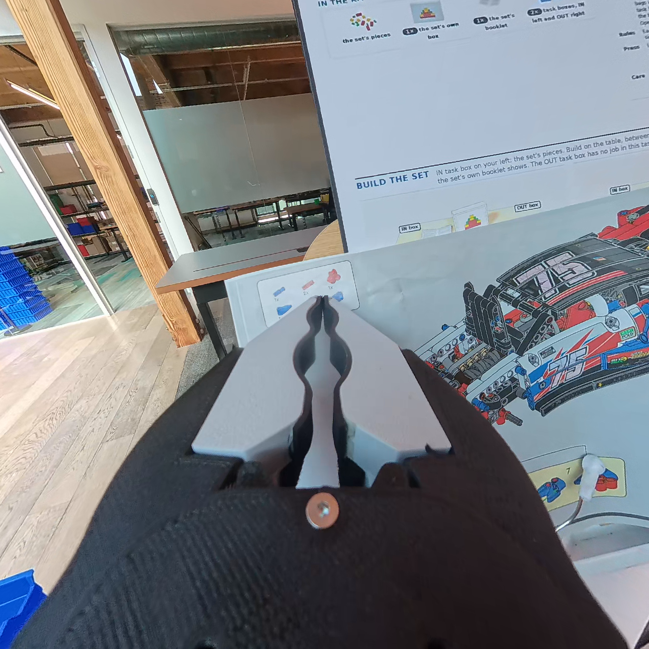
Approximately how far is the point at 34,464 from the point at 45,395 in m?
0.76

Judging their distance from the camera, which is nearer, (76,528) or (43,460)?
(76,528)

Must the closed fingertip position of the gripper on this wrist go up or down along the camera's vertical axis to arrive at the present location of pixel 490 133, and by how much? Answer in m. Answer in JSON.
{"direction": "up", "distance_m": 0.098}

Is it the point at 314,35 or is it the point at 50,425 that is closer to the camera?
the point at 314,35

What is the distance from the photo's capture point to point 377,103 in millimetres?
157

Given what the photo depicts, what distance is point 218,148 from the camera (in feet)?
9.51

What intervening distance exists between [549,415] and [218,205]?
3571mm

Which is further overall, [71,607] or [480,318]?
[480,318]

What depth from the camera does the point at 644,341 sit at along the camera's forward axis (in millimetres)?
145

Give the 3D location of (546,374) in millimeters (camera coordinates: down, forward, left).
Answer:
(28, 153, -125)

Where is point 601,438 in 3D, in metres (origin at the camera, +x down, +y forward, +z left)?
(0.064, 0.154, -0.157)

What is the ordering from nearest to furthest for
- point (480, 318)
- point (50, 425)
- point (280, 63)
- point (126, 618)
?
point (126, 618)
point (480, 318)
point (50, 425)
point (280, 63)

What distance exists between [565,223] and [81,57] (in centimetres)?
247.0

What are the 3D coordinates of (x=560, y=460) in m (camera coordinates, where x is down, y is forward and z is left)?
(0.077, 0.155, -0.134)

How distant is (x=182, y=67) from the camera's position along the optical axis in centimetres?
313.4

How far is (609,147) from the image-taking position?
16.8 cm

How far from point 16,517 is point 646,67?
80.41 inches

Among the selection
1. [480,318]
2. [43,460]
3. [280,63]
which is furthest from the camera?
[280,63]

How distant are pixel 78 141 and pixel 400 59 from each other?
2238mm

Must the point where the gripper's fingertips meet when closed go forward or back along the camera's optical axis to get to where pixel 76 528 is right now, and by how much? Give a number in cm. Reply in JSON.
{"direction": "forward", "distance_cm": 91.3}

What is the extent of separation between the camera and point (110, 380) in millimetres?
1963

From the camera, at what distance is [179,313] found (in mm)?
2101

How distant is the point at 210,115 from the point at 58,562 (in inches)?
137.28

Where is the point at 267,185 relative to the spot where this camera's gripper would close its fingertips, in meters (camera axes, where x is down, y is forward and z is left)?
(-1.611, 3.021, 0.668)

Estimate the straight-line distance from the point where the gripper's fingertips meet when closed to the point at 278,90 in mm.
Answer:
3981

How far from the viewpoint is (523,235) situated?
0.14 meters

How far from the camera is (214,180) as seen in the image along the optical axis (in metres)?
3.01
